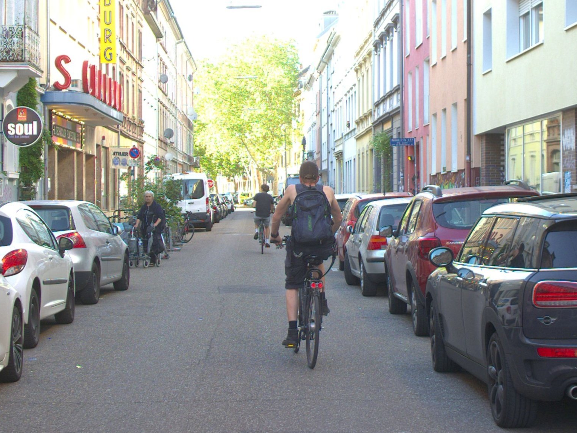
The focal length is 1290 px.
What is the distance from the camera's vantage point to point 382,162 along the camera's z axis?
204 ft

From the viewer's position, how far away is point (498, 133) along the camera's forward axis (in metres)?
30.9

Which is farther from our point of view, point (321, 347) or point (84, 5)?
point (84, 5)

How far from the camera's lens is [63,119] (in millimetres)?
39536

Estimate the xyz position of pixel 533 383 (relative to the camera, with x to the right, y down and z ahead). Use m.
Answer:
(1.50, 1.02, 7.94)

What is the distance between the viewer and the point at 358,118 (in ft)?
257

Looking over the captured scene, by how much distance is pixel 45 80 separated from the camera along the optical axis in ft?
114

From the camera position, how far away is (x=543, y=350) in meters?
7.85

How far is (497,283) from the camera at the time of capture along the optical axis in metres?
8.83

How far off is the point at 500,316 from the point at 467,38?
27.5 meters

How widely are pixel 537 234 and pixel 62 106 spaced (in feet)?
106

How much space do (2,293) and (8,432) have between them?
1.33 meters

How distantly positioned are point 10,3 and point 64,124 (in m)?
7.76

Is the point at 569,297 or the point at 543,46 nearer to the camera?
the point at 569,297

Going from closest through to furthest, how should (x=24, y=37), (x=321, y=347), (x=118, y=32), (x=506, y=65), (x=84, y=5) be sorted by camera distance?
(x=321, y=347)
(x=506, y=65)
(x=24, y=37)
(x=84, y=5)
(x=118, y=32)

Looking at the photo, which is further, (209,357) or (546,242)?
(209,357)

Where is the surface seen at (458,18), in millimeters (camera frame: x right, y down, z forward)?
(4769, -5504, 36199)

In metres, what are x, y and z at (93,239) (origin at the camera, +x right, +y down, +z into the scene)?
(-2.70, 0.32, 17.89)

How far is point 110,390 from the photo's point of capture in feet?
33.0

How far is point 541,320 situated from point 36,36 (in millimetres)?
24892

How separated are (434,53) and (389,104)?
50.4ft

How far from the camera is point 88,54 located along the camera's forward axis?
44582 mm

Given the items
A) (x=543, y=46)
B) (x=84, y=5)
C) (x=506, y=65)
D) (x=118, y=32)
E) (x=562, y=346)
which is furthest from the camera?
(x=118, y=32)
